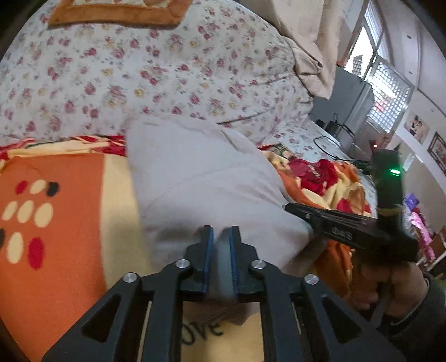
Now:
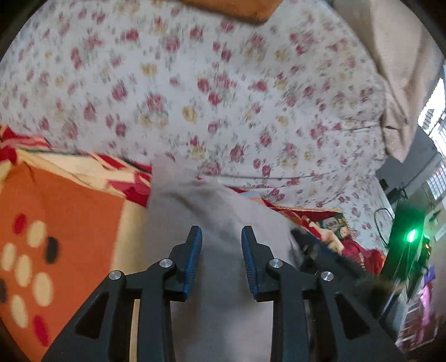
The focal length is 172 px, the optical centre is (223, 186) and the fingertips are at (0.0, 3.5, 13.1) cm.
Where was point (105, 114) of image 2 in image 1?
[81, 105]
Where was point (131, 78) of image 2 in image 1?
[96, 79]
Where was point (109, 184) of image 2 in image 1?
[91, 150]
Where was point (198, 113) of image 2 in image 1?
[144, 92]
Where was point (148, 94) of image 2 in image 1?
[109, 87]
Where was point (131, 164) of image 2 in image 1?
[104, 137]
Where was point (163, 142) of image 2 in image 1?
[125, 115]
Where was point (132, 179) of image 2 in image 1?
[108, 144]
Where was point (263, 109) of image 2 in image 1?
[188, 81]
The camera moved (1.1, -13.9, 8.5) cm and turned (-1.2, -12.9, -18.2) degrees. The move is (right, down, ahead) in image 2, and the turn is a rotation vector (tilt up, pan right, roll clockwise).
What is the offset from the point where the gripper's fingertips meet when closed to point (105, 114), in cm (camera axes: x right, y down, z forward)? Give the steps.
Same point in image 1: (81, 105)
Lens distortion: too large to triangulate
Estimated depth ≈ 20.2 cm
Right of the camera ≈ -18.2 cm
Down from the camera ≈ -11.2 cm
Offset = (right, down, depth) - fingertips = (-18.2, -11.2, 20.2) - (0.0, 3.5, 13.1) = (-18.2, -14.7, 7.1) cm
Between the fingers? no
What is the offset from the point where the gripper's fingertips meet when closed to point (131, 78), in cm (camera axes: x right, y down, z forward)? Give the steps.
Same point in image 1: (96, 79)
Lens distortion: too large to triangulate
Estimated depth ≈ 19.7 cm
Right of the camera ≈ -14.1 cm
Down from the camera ≈ -16.6 cm
Offset = (right, down, depth) - fingertips = (-14.1, -16.6, 19.7) - (0.0, 3.5, 13.1) = (-14.1, -20.1, 6.6) cm
Between the fingers? no
